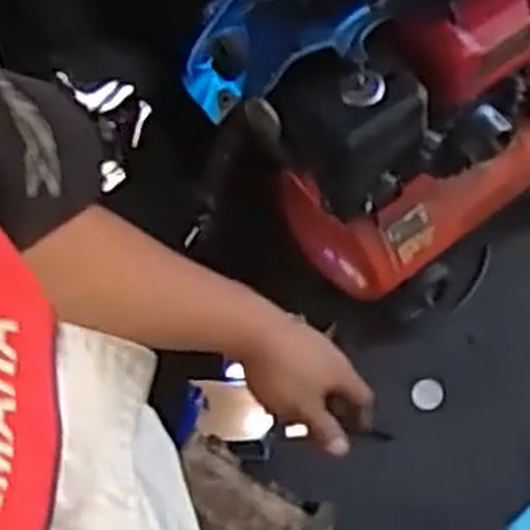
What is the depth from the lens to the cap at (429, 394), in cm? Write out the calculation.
Edges: (410, 394), (445, 394)
Actual span across the line of sight: about 5.9 cm
Apparent span = 445 - 410 = 35 px
Focal length: about 970 px
Depth = focal length * actual span / apparent span = 970 * 5.9 / 35 = 163.5 cm
